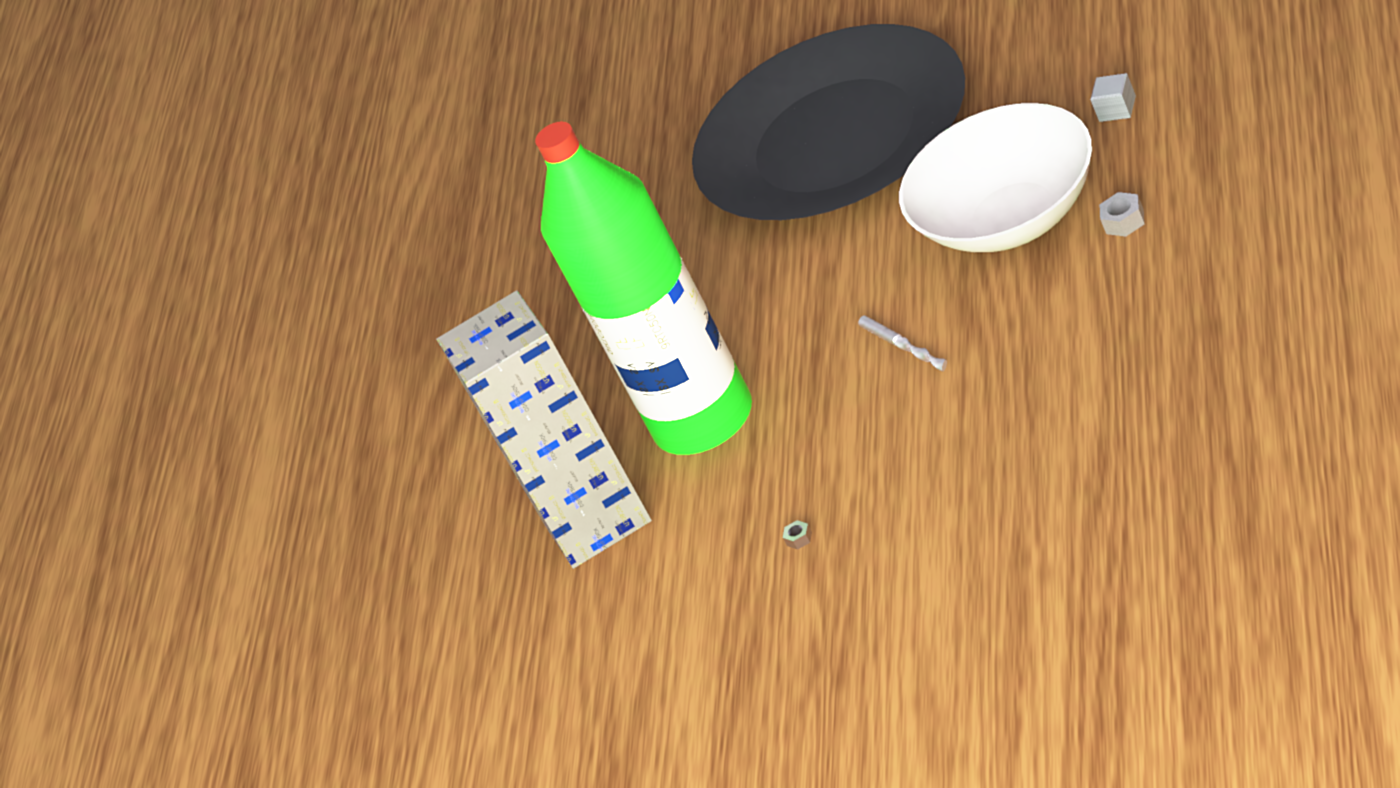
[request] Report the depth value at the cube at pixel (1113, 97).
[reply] approximately 3.07 metres
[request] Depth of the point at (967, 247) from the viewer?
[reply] approximately 2.98 metres
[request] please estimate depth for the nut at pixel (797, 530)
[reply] approximately 2.87 metres
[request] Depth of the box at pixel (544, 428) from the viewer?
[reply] approximately 2.86 metres
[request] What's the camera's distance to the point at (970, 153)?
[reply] approximately 3.09 metres
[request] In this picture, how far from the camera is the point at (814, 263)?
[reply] approximately 3.10 metres
